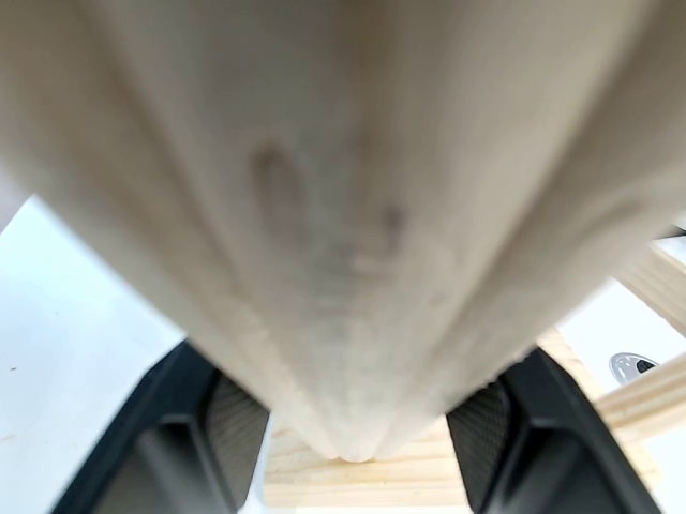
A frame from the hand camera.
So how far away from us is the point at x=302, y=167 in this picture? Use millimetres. 39 millimetres
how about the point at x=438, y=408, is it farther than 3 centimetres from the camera Yes
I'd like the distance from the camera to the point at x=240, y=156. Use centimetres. 3.9 centimetres
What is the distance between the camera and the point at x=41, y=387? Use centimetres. 22.0 centimetres
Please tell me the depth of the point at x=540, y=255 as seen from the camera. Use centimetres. 4.6 centimetres
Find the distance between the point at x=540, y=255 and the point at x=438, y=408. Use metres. 0.041 metres
